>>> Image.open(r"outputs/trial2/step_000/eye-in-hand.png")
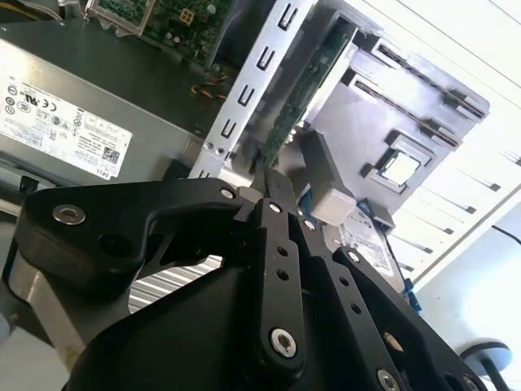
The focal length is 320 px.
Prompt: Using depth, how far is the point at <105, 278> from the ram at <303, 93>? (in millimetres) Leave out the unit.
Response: 254

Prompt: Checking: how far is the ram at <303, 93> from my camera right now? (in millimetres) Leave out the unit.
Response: 284

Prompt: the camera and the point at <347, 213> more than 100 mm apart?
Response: yep

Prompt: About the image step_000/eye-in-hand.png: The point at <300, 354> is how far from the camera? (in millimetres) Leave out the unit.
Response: 61

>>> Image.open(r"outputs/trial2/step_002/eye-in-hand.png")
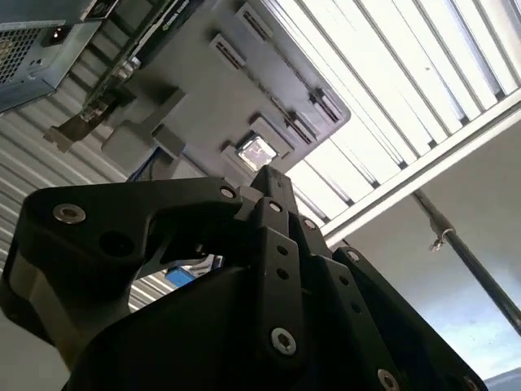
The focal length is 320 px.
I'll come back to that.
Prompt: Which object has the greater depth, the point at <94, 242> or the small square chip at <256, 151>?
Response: small square chip at <256, 151>

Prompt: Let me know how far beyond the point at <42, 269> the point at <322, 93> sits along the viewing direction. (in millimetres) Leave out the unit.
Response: 261

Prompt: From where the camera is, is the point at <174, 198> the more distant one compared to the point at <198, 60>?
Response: nope

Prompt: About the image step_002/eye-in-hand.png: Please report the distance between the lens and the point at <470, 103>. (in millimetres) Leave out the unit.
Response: 348

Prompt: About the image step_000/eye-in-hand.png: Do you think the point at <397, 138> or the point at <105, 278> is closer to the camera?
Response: point at <105, 278>

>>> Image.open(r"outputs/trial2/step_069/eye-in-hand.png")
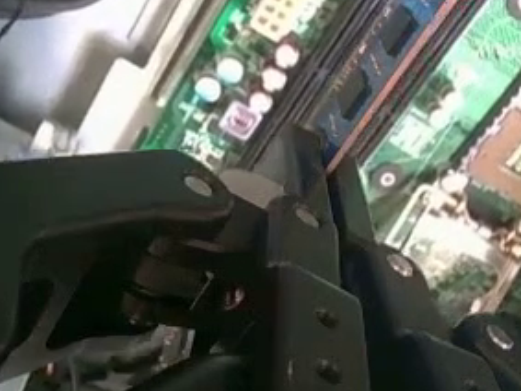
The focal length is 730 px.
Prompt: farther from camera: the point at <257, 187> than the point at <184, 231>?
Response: yep

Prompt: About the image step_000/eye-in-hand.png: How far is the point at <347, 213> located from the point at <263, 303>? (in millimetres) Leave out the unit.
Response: 196

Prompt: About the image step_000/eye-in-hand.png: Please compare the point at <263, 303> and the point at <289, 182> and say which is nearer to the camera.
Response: point at <263, 303>

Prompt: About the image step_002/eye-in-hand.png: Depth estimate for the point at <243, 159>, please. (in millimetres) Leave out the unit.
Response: 368

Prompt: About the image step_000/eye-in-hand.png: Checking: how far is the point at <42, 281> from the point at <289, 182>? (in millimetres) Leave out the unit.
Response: 108

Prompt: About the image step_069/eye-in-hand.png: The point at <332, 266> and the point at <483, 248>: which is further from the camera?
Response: point at <483, 248>

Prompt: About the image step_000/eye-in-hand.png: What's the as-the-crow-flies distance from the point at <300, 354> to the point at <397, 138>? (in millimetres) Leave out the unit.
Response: 336

